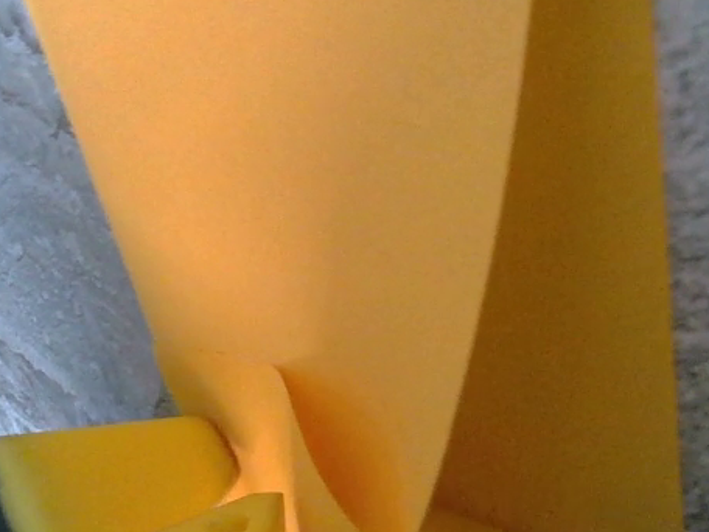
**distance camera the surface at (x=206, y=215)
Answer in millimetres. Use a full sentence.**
The camera sees the surface at (x=206, y=215) at a depth of 94 mm.

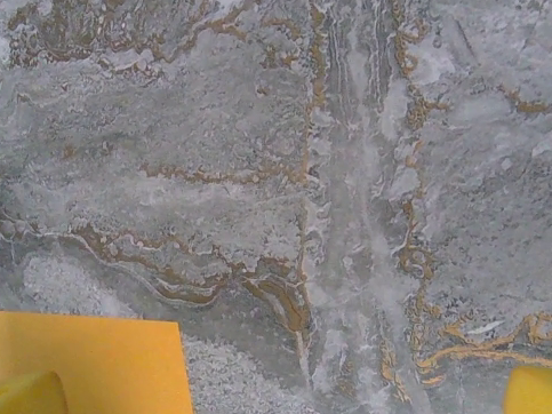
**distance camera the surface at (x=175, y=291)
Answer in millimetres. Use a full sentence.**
The camera sees the surface at (x=175, y=291) at a depth of 188 mm.

